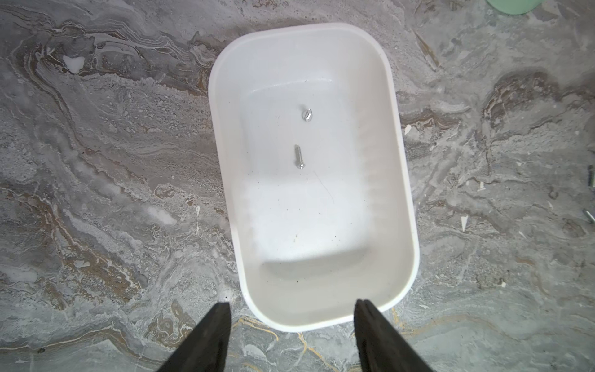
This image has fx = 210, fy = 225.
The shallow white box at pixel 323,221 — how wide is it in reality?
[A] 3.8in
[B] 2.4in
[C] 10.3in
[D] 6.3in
[D] 6.3in
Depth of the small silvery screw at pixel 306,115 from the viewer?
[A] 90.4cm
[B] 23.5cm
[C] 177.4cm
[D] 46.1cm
[B] 23.5cm
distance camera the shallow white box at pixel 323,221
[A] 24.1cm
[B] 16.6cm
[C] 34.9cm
[A] 24.1cm
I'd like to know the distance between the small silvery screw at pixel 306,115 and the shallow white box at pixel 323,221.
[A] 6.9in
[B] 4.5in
[B] 4.5in
